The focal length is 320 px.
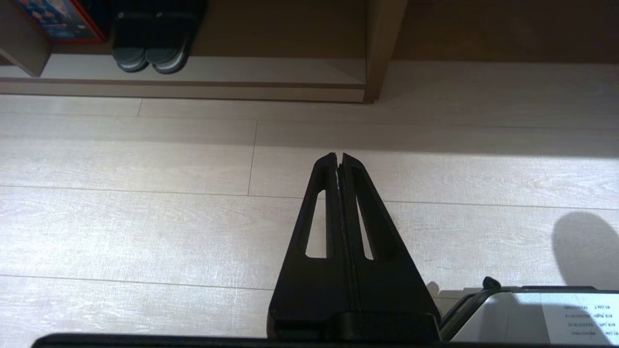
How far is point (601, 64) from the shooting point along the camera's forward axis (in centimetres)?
79.7

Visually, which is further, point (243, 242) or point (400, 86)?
point (400, 86)

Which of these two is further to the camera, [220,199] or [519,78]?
[519,78]

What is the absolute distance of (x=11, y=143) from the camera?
0.776m

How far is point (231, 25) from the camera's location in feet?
2.594

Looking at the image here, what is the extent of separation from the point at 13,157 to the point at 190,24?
54.3cm

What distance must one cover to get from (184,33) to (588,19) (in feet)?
3.476

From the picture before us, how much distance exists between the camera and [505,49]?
32.45 inches

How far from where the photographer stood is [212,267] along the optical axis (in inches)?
25.92

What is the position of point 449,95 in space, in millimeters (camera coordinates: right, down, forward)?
(346, -201, 783)

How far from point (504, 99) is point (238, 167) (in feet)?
2.203

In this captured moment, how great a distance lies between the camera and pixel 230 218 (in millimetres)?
694

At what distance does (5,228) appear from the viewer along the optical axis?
0.699 metres

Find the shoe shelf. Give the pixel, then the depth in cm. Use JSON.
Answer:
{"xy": [242, 72], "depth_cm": 73.8}

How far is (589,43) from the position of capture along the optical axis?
819mm

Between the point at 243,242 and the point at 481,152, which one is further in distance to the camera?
the point at 481,152

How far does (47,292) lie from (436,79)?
1.012m

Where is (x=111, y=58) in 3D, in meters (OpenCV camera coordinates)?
(-0.483, -0.286, 0.759)
